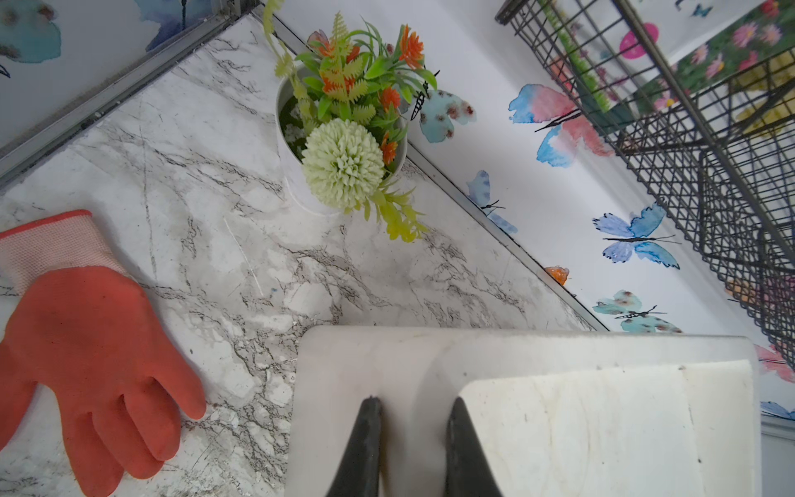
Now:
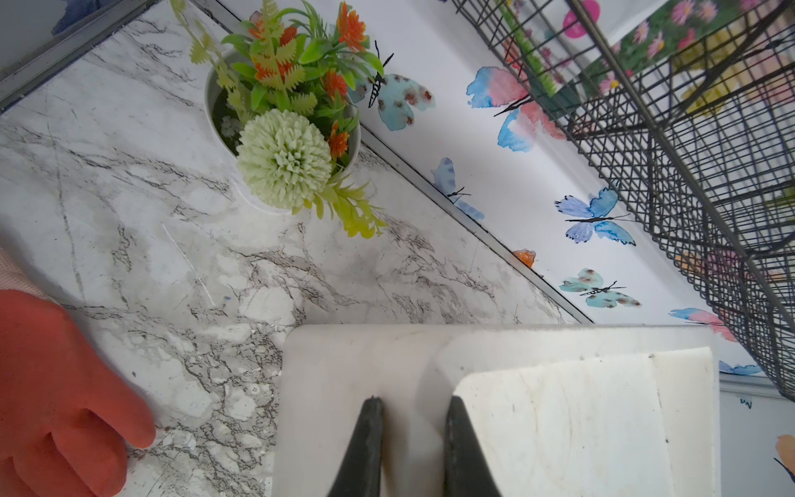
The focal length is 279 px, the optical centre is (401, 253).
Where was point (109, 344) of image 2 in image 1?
[173, 322]
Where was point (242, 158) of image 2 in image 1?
[308, 161]
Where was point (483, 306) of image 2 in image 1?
[512, 320]
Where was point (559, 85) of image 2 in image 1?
[613, 102]
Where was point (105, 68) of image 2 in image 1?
[188, 80]
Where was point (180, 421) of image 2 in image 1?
[226, 399]
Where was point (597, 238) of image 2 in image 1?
[637, 259]
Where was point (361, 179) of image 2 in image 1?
[403, 187]
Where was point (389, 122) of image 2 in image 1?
[429, 134]
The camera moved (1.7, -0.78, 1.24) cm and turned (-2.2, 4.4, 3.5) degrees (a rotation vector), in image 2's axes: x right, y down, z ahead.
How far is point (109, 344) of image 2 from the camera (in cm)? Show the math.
Match in image 1: (173, 322)
Lens distortion: small
Without the rotation = (173, 322) rotated by (2.2, -4.4, -3.5) degrees = (142, 330)
Parallax in x = 142 − 109 = 33 px
Pixels from centre = 142 − 401 = -259 px
Depth = (focal length × move right − pixels from centre × move ahead) ÷ parallax = (279 × 1.7 − (-259) × 1.24) ÷ 33 = (474.3 − (-321.16)) ÷ 33 = 795.46 ÷ 33 = 24.1 cm
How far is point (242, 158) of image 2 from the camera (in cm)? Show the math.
Match in image 1: (308, 161)
Lens distortion: small
Without the rotation = (308, 161) rotated by (2.2, -4.4, -3.5) degrees = (276, 153)
Parallax in x = 276 − 242 = 34 px
Pixels from centre = 276 − 401 = -125 px
Depth = (focal length × move right − pixels from centre × move ahead) ÷ parallax = (279 × 1.7 − (-125) × 1.24) ÷ 34 = (474.3 − (-155)) ÷ 34 = 629.3 ÷ 34 = 18.5 cm
